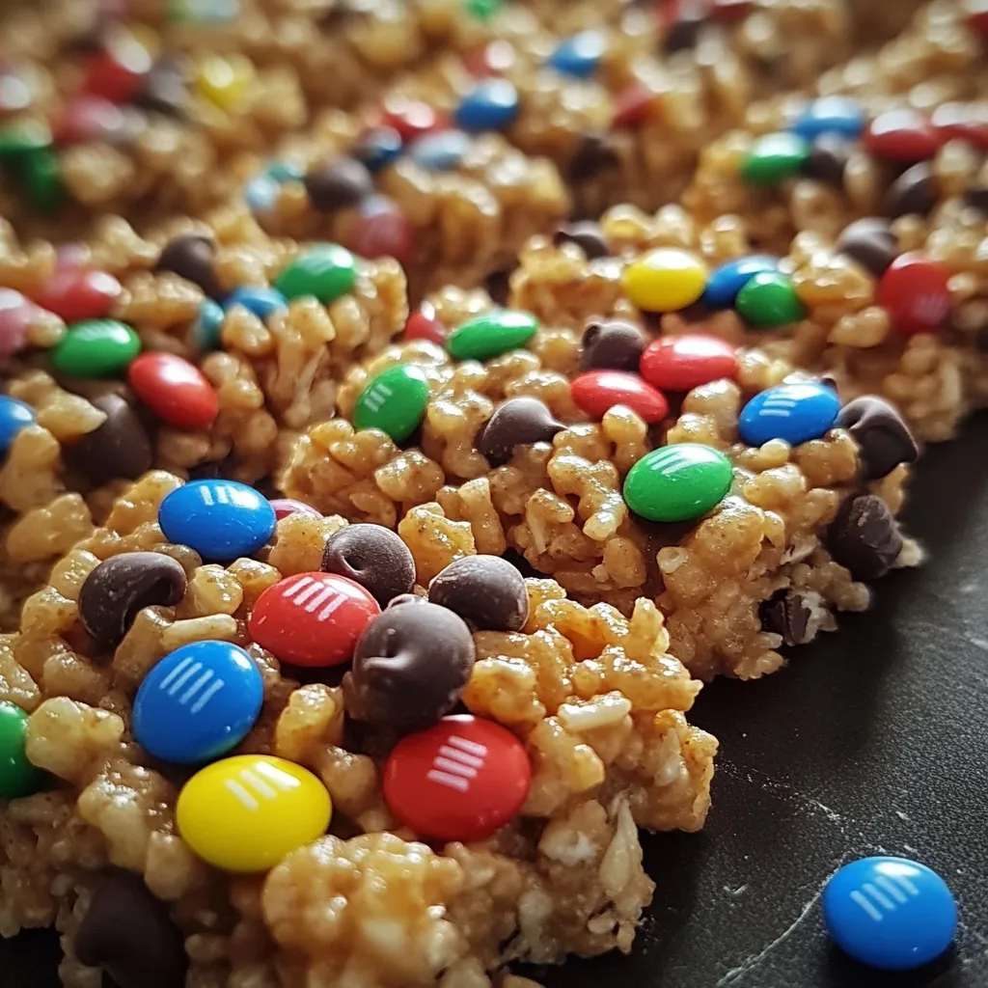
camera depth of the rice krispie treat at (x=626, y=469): 0.203 metres
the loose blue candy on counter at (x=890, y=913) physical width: 0.012 metres
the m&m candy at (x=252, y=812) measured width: 0.014 metres
